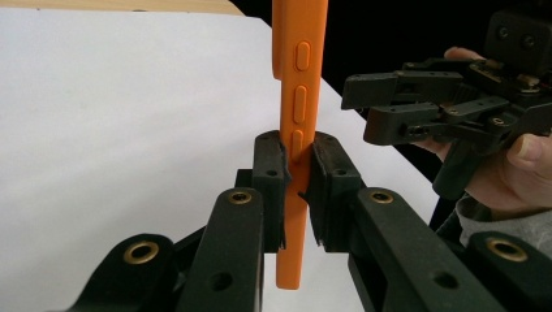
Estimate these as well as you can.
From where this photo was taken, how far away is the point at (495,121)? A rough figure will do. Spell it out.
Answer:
sixteen centimetres
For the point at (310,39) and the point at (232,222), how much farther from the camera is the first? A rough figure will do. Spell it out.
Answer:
two centimetres
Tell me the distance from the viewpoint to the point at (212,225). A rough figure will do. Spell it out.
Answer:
six centimetres
